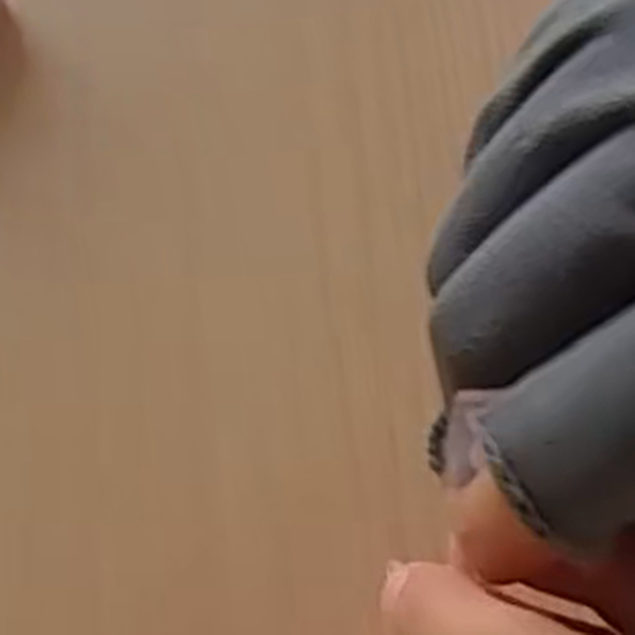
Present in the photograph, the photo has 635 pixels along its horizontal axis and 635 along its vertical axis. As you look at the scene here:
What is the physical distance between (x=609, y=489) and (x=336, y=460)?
80 millimetres

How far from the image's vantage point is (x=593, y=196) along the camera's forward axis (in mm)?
151

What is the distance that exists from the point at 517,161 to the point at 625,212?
2.1 cm

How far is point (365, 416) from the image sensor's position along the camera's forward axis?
0.731 feet

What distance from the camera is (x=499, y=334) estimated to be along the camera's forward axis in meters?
0.155

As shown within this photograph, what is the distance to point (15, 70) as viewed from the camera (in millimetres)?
253

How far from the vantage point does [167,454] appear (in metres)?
0.217

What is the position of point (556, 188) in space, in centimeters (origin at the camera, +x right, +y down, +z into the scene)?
(3.1, -1.7, 15.7)

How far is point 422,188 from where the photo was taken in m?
0.251

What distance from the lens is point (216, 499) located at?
212 millimetres

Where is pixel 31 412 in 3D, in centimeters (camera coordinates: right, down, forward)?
(-5.3, 1.7, 21.7)

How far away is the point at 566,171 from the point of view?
0.156 metres

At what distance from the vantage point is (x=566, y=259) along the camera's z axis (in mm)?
150

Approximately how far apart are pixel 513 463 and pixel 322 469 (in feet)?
0.247

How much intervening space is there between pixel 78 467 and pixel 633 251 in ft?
0.363

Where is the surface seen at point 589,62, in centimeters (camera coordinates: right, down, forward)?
(3.6, -3.4, 16.3)
